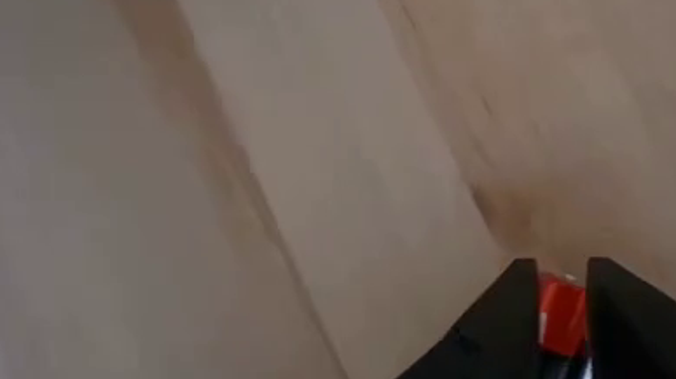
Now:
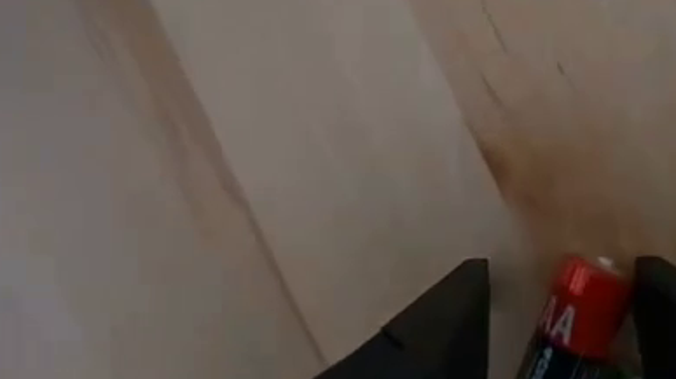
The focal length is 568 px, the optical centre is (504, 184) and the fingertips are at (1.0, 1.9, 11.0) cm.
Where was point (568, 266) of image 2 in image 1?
[543, 281]
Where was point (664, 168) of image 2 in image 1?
[620, 206]
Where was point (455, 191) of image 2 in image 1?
[451, 226]
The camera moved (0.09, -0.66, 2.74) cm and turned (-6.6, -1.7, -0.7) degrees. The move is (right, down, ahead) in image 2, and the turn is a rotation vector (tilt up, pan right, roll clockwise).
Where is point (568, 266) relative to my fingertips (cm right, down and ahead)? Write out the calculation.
In image 1: (543, 281)
Lens distortion: small
With the camera's turn undone = (543, 281) rotated by (6.6, 1.7, 0.7) degrees = (559, 215)
Parallax in y = 215 - 266 = -51 px
Pixels from centre = 215 - 184 = 31 px
Depth = (focal length * move down - pixels from centre * move ahead) / parallax = (568 * (-0.66) - 31 * 2.74) / (-51) = (-374.88 - 84.94) / (-51) = -459.82 / (-51) = 9.0 cm
Right of the camera = (x - centre x) * depth / focal length = (568 - 504) * 9.0 / 568 = 1.0 cm
Down from the camera = (y - centre y) * depth / focal length = (266 - 184) * 9.0 / 568 = 1.3 cm
Offset = (right, down, depth) - fingertips = (1.0, 1.3, 9.0) - (1.0, 1.9, 11.0) = (0.0, -0.6, -2.0) cm
Would closing now pinch that exact spot? maybe
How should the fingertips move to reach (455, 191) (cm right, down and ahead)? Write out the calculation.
In image 1: (451, 226)
Lens distortion: small
With the camera's turn undone = (451, 226) rotated by (6.6, 1.7, 0.7) degrees = (468, 160)
Parallax in y = 160 - 191 = -31 px
Pixels from centre = 160 - 184 = -24 px
Depth = (focal length * move down - pixels from centre * move ahead) / parallax = (568 * (-0.66) - (-24) * 2.74) / (-31) = (-374.88 - (-65.76)) / (-31) = -309.12 / (-31) = 10.0 cm
Right of the camera = (x - centre x) * depth / focal length = (455 - 504) * 10.0 / 568 = -0.9 cm
Down from the camera = (y - centre y) * depth / focal length = (191 - 184) * 10.0 / 568 = 0.1 cm
Offset = (right, down, depth) - fingertips = (-0.9, 0.1, 10.0) - (1.0, 1.9, 11.0) = (-1.9, -1.8, -1.0) cm
Would closing now pinch that exact spot? no
